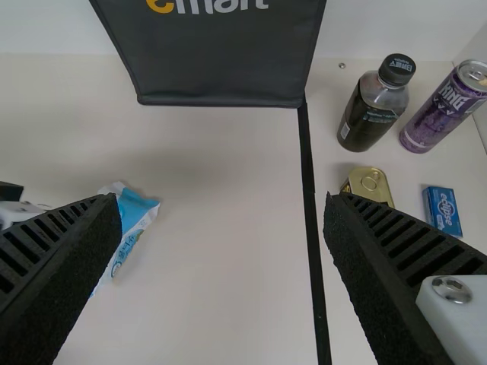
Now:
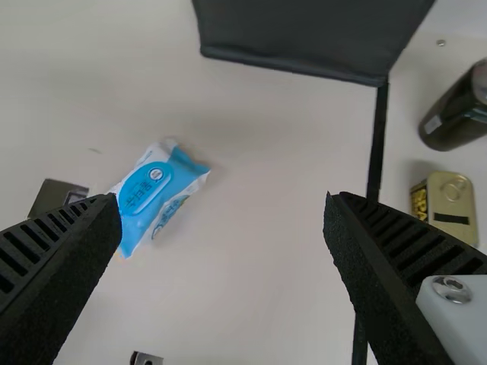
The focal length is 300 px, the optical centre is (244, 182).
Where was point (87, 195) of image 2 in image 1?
hidden
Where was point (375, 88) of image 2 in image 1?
[295, 109]
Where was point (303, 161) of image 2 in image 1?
[244, 181]
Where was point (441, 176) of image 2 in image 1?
[359, 172]
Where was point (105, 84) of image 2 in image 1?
[50, 142]
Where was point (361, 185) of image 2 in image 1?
[298, 192]
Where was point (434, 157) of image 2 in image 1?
[355, 158]
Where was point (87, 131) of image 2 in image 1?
[37, 188]
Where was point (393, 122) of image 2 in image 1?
[315, 135]
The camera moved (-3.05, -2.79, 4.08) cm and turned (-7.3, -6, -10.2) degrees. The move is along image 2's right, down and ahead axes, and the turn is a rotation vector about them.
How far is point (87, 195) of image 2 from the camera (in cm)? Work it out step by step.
In image 1: hidden, so can't triangulate
Depth by eye ≈ 42.3 cm
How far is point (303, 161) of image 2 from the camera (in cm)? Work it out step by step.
In image 1: (244, 181)
Lens distortion: small
Without the rotation = (244, 181) rotated by (7.3, 6, 10.2) degrees = (279, 145)
Shift in x = 279 - 303 = -24 px
Pixels from centre = 279 - 244 = 35 px
Depth = (focal length · move right - pixels from centre · move ahead) / shift = (300 · (-3.05) - 35 · 4.08) / (-24) = (-915 - 142.8) / (-24) = -1057.8 / (-24) = 44.1 cm
